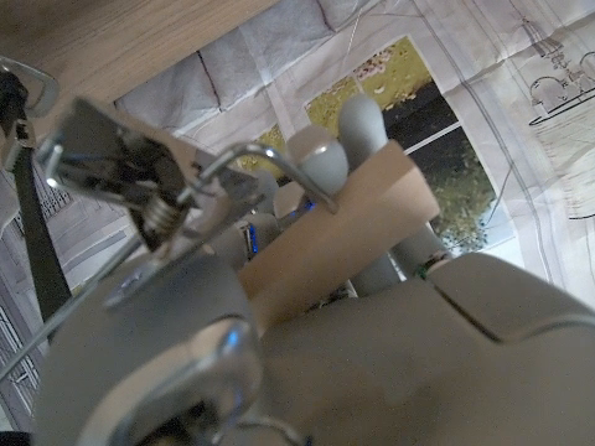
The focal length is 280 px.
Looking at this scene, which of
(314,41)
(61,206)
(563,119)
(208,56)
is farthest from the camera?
(61,206)

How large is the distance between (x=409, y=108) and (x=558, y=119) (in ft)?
0.484

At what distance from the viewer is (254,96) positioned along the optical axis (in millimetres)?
406

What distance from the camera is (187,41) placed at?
0.395 m

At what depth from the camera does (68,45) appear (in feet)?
1.093

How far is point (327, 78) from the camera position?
371mm

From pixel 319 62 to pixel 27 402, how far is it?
0.753m

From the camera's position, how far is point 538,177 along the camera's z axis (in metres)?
0.281

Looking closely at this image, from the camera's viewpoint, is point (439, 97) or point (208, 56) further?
point (208, 56)

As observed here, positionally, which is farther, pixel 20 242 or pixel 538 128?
pixel 20 242

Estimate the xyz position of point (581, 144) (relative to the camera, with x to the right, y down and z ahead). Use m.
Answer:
(0.289, -0.073, 0.272)

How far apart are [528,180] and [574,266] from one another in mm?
115

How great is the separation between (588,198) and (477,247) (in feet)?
0.373

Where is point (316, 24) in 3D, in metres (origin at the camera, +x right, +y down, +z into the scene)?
(0.027, -0.251, 0.385)

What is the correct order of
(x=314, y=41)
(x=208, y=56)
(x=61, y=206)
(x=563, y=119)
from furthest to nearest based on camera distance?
(x=61, y=206), (x=208, y=56), (x=314, y=41), (x=563, y=119)

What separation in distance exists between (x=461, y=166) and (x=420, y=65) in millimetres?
124

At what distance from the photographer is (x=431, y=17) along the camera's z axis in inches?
13.15

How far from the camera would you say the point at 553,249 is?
29.8 cm

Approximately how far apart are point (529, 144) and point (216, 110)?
0.398m

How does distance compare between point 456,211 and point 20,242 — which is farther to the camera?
point 20,242

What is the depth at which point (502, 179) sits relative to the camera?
0.289 m

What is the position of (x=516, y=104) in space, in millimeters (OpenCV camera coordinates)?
(235, -116, 291)

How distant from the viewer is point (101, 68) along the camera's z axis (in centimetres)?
38.0
